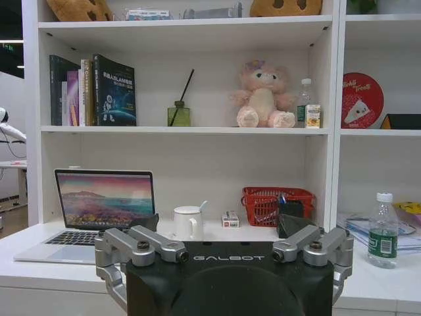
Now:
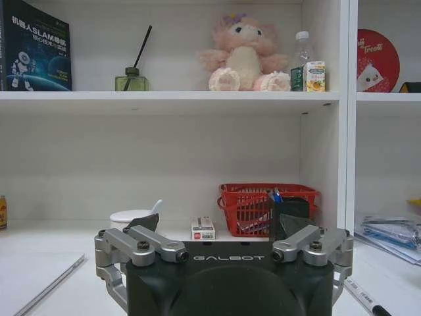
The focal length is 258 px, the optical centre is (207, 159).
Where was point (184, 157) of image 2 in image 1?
[216, 166]
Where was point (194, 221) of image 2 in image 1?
[224, 214]
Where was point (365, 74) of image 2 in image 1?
[356, 107]
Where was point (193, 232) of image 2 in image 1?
[224, 222]
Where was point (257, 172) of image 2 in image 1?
[271, 178]
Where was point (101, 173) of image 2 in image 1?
[156, 176]
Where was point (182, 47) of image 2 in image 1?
[216, 84]
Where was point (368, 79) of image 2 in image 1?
[358, 111]
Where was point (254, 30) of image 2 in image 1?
[270, 77]
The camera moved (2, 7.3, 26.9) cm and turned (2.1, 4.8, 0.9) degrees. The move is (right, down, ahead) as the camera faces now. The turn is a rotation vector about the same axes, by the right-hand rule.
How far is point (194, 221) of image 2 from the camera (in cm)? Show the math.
Match in image 1: (224, 214)
Lens distortion: small
Corrected for the turn = (224, 214) rotated by (-2.1, -4.8, -0.9) degrees = (203, 224)
Parallax in x = 203 − 194 = 9 px, too small to triangulate
Estimated depth ≈ 69.0 cm
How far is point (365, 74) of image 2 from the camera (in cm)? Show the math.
Match in image 1: (356, 107)
Lens distortion: small
Corrected for the turn = (356, 107) rotated by (-2.1, -4.8, -0.9) degrees = (327, 117)
Parallax in y = 117 − 74 = 43 px
Pixels from centre = 117 − 159 = -42 px
Depth = (focal length × move down − pixels from centre × move ahead) ÷ parallax = (258 × 7.3 − (-42) × 26.9) ÷ 43 = (1883.4 − (-1129.8)) ÷ 43 = 3013.2 ÷ 43 = 70.1 cm
